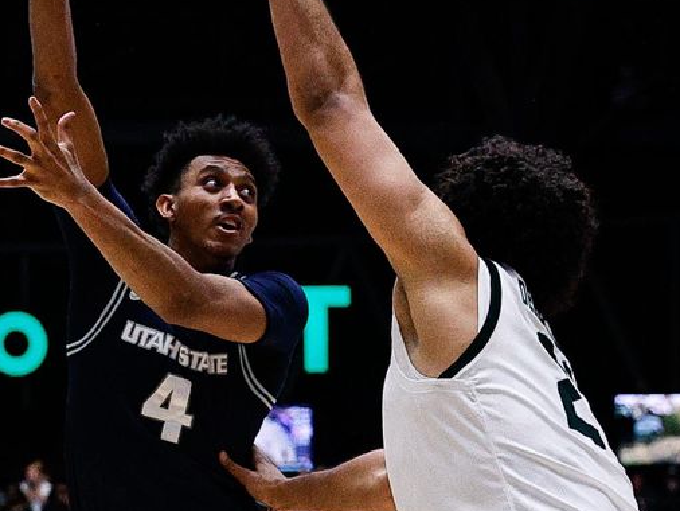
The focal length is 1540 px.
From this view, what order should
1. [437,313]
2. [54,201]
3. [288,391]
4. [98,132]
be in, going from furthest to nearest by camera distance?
[288,391] > [98,132] > [54,201] > [437,313]

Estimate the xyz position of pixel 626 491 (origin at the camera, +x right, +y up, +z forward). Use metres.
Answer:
(0.53, -0.43, 2.79)

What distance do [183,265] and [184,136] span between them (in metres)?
0.94

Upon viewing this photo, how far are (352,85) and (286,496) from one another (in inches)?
52.3

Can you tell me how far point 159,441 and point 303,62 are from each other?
1384 mm

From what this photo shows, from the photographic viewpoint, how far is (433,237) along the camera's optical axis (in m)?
2.66

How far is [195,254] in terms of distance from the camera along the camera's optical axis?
415 cm

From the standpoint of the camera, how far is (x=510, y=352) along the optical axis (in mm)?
2698

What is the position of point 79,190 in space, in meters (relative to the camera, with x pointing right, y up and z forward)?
(-0.56, 0.14, 3.34)

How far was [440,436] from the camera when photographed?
270 cm

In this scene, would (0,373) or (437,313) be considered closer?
(437,313)

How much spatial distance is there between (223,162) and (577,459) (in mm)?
1766

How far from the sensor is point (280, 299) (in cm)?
400

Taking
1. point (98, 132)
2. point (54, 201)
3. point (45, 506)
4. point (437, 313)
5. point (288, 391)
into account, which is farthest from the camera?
point (288, 391)

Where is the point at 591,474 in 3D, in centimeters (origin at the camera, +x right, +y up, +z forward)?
(45, -39, 272)

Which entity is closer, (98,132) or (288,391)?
(98,132)

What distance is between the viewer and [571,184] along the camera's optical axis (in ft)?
9.62

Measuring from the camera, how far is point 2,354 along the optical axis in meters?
14.0

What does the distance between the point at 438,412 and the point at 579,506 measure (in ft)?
0.98

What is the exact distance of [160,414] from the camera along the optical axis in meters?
3.88

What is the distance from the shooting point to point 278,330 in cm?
395

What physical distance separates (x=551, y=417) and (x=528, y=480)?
13 centimetres

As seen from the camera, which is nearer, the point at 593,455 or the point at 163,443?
the point at 593,455
